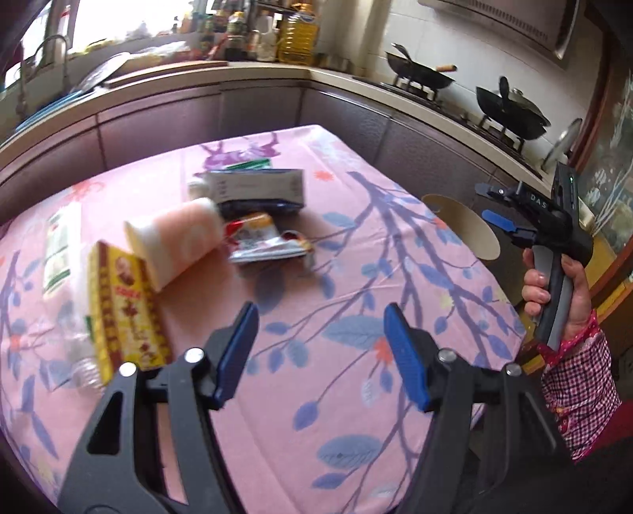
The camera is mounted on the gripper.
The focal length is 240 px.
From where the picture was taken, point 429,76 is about 671 mm away.
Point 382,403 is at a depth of 175 mm.
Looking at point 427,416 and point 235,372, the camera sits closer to point 235,372.
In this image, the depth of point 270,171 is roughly 256 mm.
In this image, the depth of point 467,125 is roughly 596 mm.
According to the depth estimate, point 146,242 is 151 mm from the camera.
